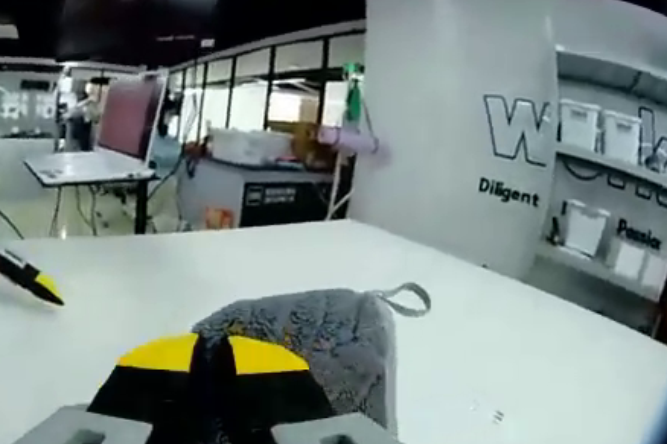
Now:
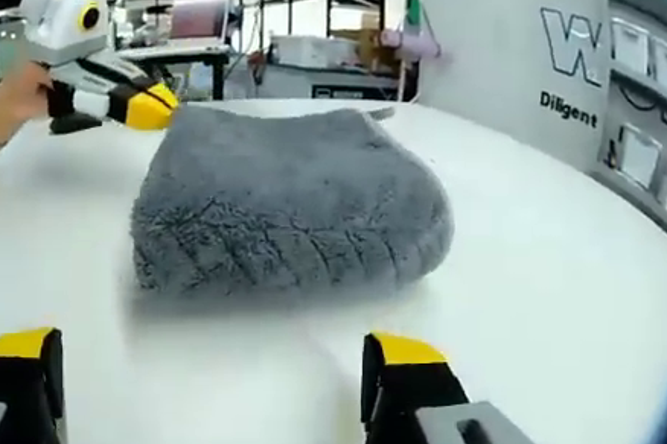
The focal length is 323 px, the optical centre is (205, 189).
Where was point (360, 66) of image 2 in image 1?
[294, 161]
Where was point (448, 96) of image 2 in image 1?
[383, 189]
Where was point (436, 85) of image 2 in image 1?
[371, 179]
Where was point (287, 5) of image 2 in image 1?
[228, 89]
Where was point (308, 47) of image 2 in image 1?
[243, 144]
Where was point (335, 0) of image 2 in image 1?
[276, 85]
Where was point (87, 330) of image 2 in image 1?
out of view
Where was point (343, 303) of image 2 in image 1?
out of view
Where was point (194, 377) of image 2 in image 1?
out of view
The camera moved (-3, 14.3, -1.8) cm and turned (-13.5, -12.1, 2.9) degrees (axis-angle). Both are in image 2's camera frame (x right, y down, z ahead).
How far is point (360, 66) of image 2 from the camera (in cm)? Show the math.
Same point in image 1: (294, 161)
Lens distortion: too large to triangulate
Depth ≈ 233.6 cm
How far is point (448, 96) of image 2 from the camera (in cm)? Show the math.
Same point in image 1: (383, 189)
Lens distortion: too large to triangulate
Depth ≈ 195.9 cm
